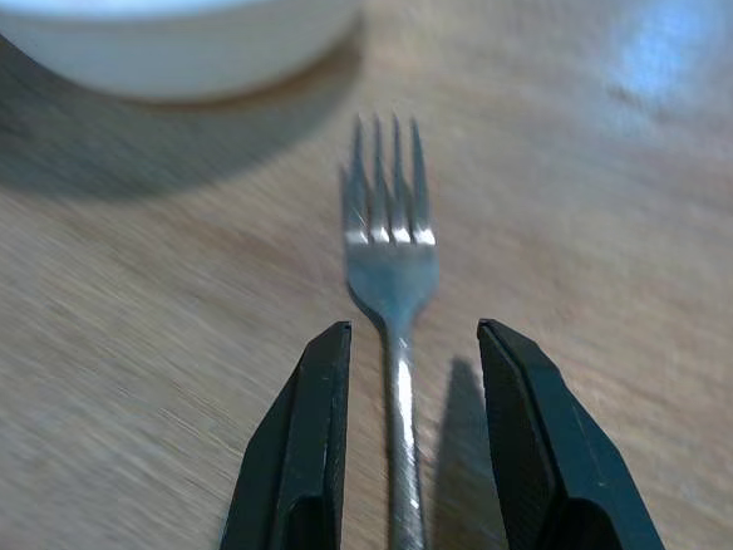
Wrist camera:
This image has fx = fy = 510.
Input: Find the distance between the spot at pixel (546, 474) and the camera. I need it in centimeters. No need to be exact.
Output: The estimated depth of the spot at pixel (546, 474) from the camera is 7 centimeters.
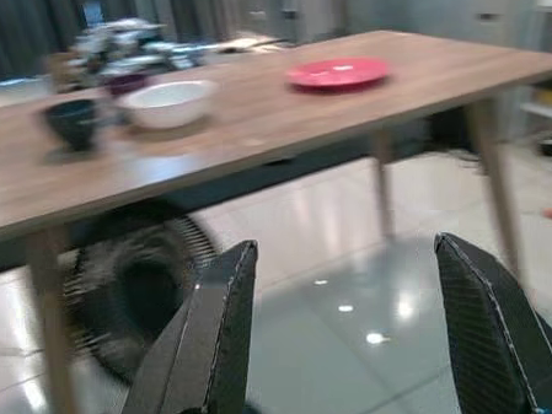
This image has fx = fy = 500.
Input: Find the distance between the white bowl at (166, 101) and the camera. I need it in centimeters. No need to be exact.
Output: The estimated depth of the white bowl at (166, 101) from the camera is 85 centimeters.
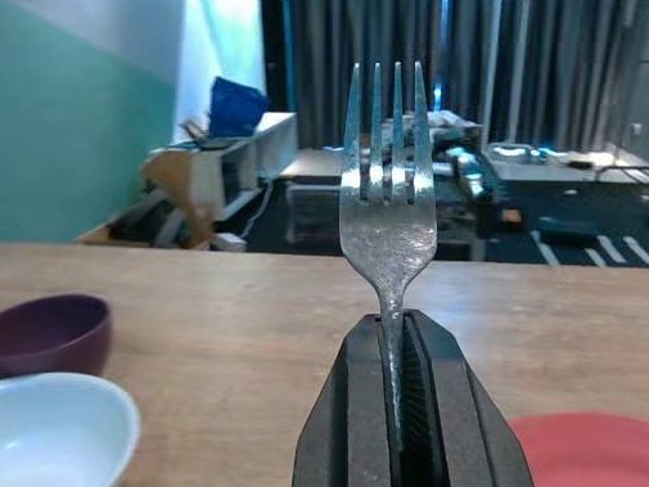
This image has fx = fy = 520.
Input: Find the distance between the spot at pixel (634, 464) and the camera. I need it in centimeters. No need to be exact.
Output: The estimated depth of the spot at pixel (634, 464) from the camera is 30 centimeters.
